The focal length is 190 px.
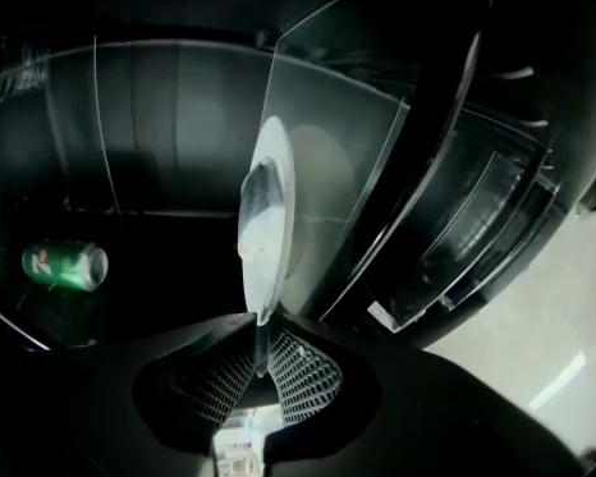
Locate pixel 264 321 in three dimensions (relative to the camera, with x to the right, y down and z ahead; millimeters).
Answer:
(-19, 49, 110)

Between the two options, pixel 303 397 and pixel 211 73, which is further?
pixel 211 73

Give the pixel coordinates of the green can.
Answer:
(67, 266)

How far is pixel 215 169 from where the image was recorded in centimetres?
27.8

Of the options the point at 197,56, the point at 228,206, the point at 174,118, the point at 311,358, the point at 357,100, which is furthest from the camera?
the point at 228,206

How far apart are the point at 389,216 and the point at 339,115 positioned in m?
0.269

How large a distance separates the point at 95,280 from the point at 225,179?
24.2 centimetres

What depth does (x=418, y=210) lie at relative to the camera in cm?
42.6

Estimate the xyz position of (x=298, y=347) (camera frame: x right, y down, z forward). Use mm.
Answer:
(2, 54, 92)

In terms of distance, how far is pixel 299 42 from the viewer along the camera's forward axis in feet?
0.502

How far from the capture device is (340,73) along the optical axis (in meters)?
0.216

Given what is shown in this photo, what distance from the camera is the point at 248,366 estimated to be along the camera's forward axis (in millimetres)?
103

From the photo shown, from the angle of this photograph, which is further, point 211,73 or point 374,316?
point 374,316

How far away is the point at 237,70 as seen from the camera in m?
0.192

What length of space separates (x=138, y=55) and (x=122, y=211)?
0.846 ft

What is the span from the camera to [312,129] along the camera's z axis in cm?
25.4

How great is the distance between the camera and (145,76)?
0.489 ft

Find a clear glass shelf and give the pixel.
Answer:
(354, 152)

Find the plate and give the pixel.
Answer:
(267, 216)

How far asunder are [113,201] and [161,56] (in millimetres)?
250
